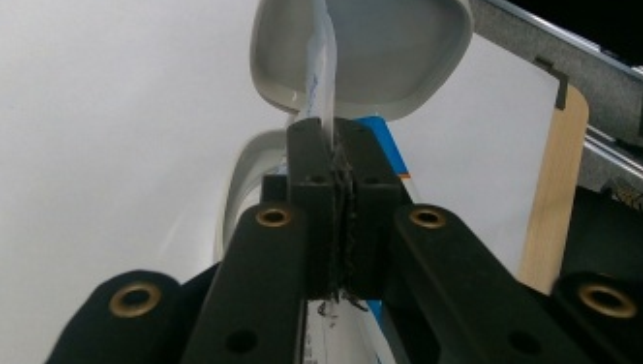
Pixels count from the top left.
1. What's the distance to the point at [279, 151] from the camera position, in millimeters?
Somewhere near 191 millimeters.
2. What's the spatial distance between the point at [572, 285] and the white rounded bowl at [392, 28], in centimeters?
I get 10.5 centimeters.
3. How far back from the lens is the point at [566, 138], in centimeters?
I'd estimate 38.3 centimeters.
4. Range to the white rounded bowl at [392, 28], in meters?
Somewhere near 0.145 meters.
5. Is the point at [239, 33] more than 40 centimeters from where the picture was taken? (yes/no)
No
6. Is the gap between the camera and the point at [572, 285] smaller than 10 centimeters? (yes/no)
Yes
